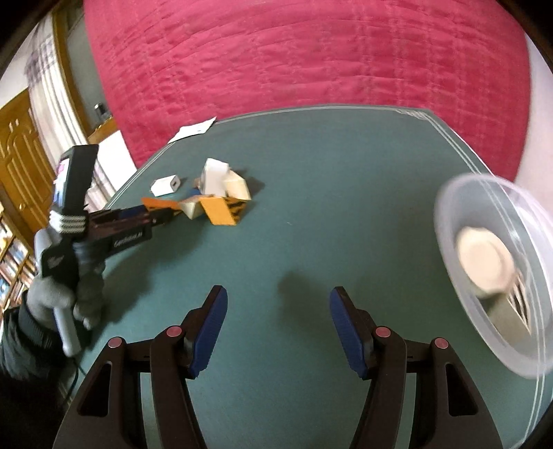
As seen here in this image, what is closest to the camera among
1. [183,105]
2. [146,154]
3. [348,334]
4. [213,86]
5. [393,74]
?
[348,334]

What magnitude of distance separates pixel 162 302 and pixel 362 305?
0.181 metres

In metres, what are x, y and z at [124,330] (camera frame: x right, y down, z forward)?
(-0.159, 0.101, 0.163)

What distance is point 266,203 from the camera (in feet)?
0.810

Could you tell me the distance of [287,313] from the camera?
15.3cm

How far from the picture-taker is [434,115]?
369mm

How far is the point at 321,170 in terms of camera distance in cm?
27.3

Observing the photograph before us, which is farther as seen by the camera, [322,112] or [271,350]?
[322,112]

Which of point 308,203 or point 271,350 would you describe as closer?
point 271,350

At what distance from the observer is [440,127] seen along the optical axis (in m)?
0.320

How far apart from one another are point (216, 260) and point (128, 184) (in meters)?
0.416

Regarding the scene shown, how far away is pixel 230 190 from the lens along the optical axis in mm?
252

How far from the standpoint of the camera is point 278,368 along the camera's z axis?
12.6 cm

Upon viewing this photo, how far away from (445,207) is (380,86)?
504mm

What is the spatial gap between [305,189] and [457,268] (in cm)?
18.6

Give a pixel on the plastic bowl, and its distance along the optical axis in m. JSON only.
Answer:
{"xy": [449, 207], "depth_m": 0.144}

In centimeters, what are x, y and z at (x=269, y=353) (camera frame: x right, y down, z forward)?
(-0.6, 8.5, 13.4)

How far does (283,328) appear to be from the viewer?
0.145 meters
